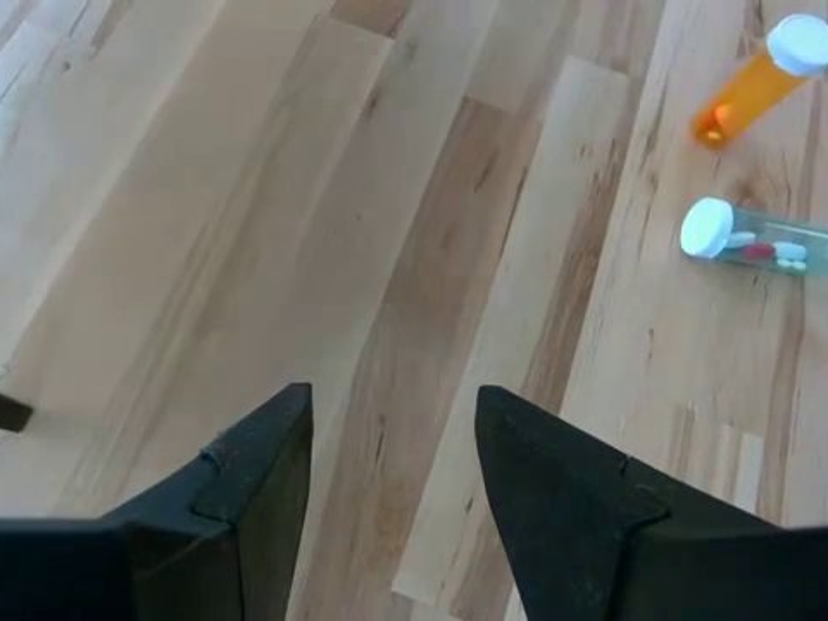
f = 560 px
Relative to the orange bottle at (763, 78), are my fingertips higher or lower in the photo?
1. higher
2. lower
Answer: 2
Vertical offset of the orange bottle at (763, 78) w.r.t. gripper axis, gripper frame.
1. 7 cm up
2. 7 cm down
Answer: 1
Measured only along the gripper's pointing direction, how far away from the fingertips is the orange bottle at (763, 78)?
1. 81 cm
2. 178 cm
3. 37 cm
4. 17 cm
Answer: 4
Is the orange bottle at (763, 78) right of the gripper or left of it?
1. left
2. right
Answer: 2
